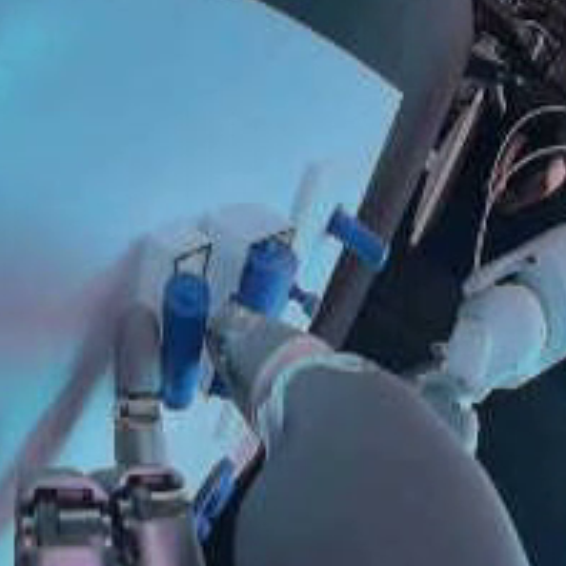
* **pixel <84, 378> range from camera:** 11.6 centimetres
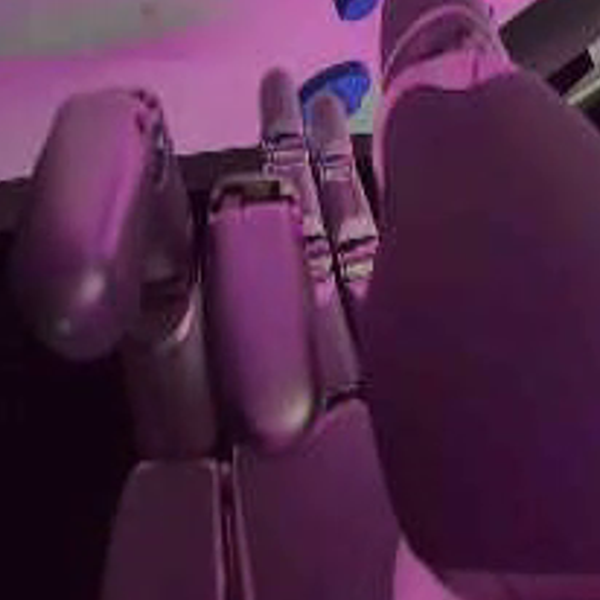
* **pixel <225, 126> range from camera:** 26.1 centimetres
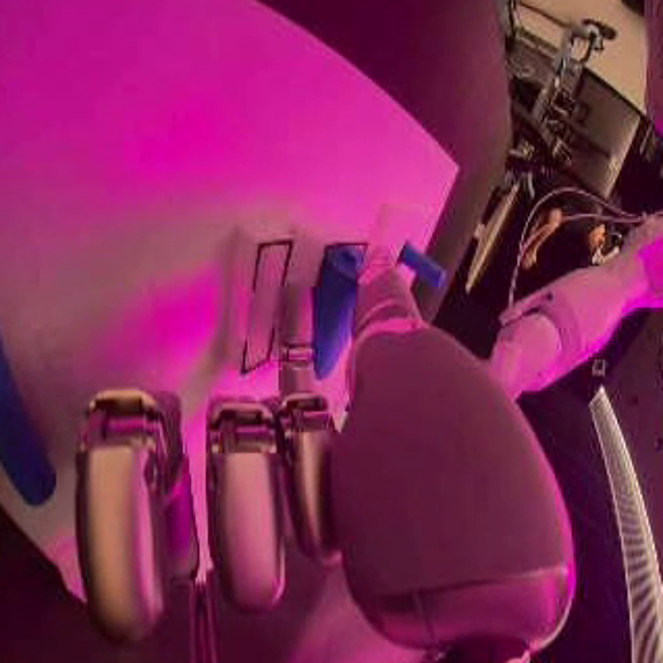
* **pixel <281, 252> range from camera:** 11.3 centimetres
